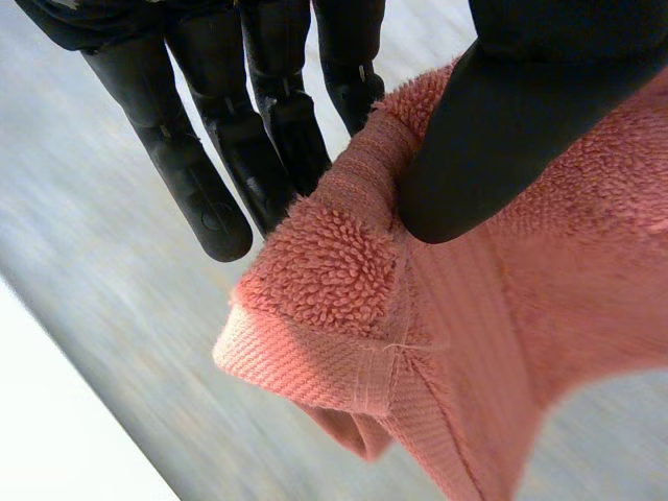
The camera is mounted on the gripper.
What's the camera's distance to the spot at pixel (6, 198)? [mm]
657
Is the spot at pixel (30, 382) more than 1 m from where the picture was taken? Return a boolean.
False
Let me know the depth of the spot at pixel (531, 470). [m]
0.435
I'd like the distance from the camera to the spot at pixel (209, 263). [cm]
56.8
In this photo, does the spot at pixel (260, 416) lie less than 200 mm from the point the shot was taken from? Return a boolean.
False
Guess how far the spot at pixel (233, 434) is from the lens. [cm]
50.4
